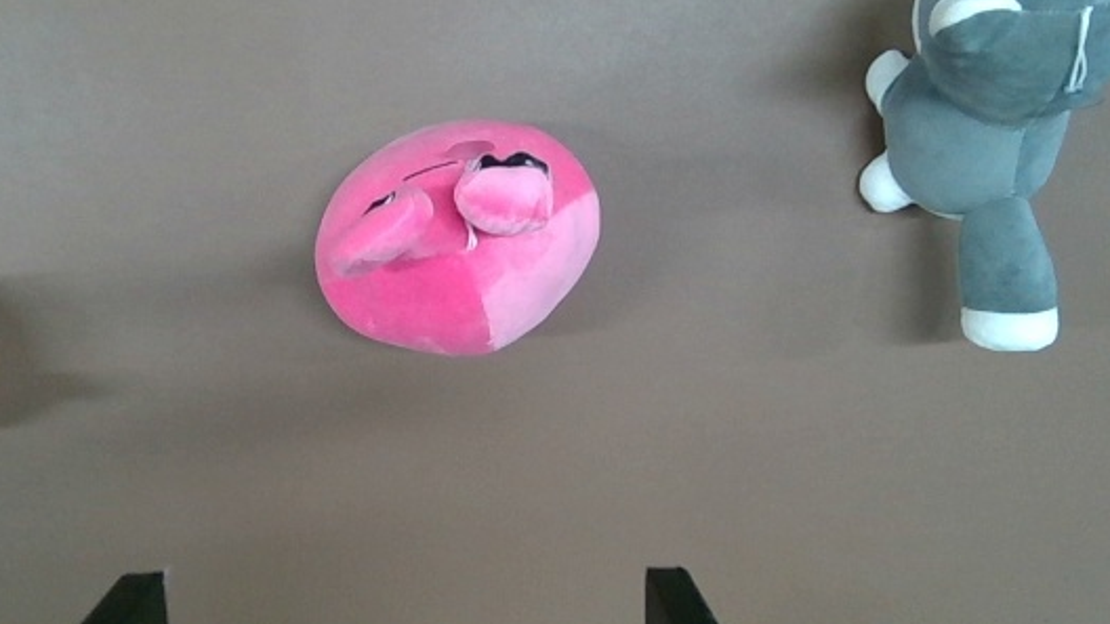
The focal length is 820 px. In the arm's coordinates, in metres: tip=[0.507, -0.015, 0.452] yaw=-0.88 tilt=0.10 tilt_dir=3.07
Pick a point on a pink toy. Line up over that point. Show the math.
Pink toy: pixel (463, 227)
Spot straight below the gripper: (474, 292)
Gap right in the picture ≈ -0.006 m
Gap up in the picture ≈ 0.039 m
Picture right, in the arm's axes = (cos(yaw), sin(yaw)) = (cos(-0.88), sin(-0.88)) = (0.637, -0.771)
Picture up, in the arm's axes = (-sin(yaw), cos(yaw)) = (0.771, 0.637)
Move = gap right × picture right + gap up × picture up = -0.006 × (0.637, -0.771) + 0.039 × (0.771, 0.637) = (0.026, 0.029) m
Goal = tip + move = (0.507, -0.015) + (0.026, 0.029) = (0.533, 0.014) m
Length of the move = √(0.026² + 0.029²) = 0.039 m
Lined up before the move (within 0.02 m)? 0.039 ≥ 0.02, so no
